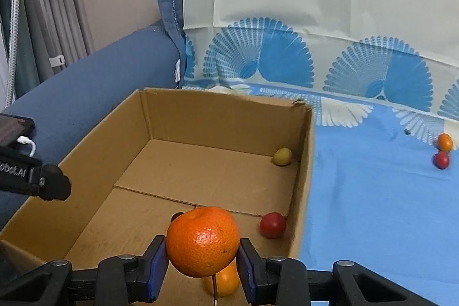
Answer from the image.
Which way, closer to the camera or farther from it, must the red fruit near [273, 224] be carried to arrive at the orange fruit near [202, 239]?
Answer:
Closer.
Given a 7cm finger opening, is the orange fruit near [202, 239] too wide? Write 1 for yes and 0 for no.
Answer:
0
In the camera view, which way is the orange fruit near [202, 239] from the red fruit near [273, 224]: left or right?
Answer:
Left.
